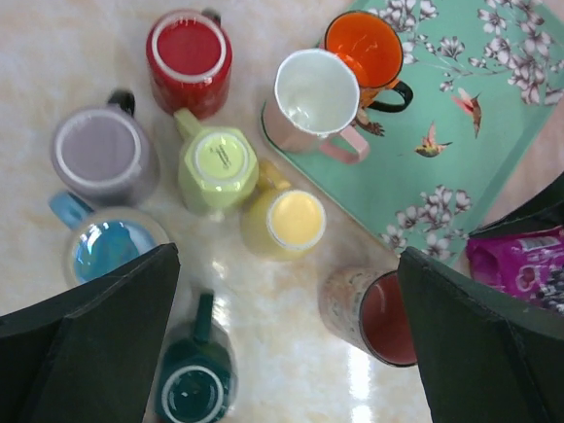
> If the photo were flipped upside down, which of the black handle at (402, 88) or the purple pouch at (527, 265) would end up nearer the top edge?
the purple pouch
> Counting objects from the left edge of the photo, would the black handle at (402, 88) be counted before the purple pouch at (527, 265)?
yes
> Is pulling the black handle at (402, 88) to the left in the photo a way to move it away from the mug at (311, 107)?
no
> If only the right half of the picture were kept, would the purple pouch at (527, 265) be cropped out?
no
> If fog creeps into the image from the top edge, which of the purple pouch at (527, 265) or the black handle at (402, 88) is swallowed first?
the black handle
